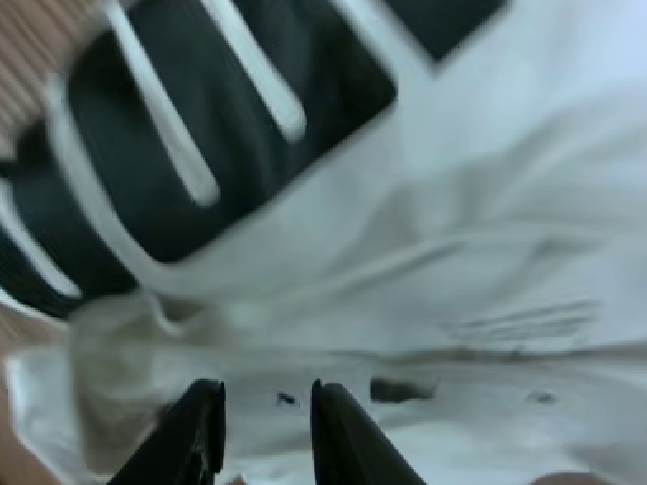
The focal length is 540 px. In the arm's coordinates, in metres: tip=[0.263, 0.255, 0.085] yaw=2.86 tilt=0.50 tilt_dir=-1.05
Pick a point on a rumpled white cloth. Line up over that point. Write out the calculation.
Rumpled white cloth: pixel (537, 246)
Where the gripper would land: (334, 329)
Offset right in the image ≈ 0.046 m
Offset up in the image ≈ 0.024 m
Image right, in the arm's axes = (cos(yaw), sin(yaw)) = (cos(2.86), sin(2.86)) = (-0.961, 0.278)
Image up, in the arm's axes = (-sin(yaw), cos(yaw)) = (-0.278, -0.961)
Move = offset right × image right + offset up × image up = 0.046 × (-0.961, 0.278) + 0.024 × (-0.278, -0.961) = (-0.051, -0.010) m
Target = tip + move = (0.263, 0.255) + (-0.051, -0.010) = (0.212, 0.245) m
Distance to move = √((-0.051)² + (-0.010)²) = 0.052 m
Lined up before moving (within 0.02 m)? 0.052 ≥ 0.02, so no
